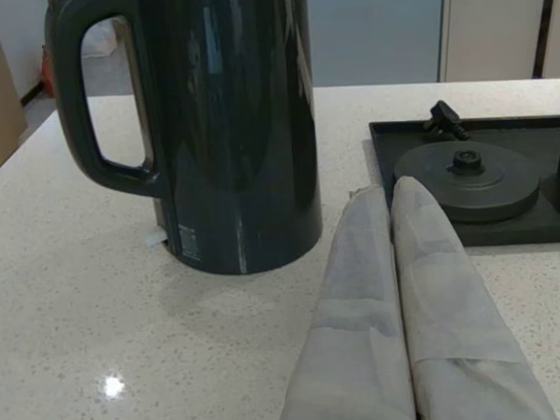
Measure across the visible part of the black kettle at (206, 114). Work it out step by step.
Real size ≈ 18.1 cm
Edge pixels: (60, 121), (312, 109)
Apparent size = √((312 - 60)² + (121 - 109)²) = 252 px
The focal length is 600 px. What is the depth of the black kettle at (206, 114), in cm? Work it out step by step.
Depth = focal length × real size / apparent size = 600 × 18.1 / 252 = 43.1 cm
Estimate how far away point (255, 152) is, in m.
0.447
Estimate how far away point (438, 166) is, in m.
0.606
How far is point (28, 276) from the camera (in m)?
0.504
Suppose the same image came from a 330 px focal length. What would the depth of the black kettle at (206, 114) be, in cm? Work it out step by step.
Depth = focal length × real size / apparent size = 330 × 18.1 / 252 = 23.7 cm
